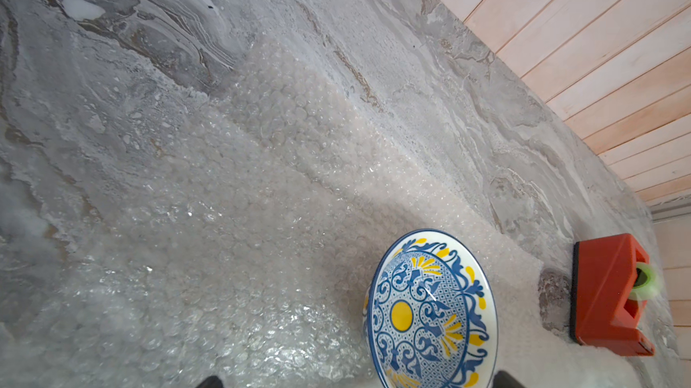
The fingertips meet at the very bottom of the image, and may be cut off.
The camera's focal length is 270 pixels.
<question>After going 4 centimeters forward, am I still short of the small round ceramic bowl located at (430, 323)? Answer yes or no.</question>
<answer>yes</answer>
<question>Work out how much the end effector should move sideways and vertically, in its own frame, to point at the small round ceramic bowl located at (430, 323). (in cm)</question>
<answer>6 centimeters right and 7 centimeters down</answer>
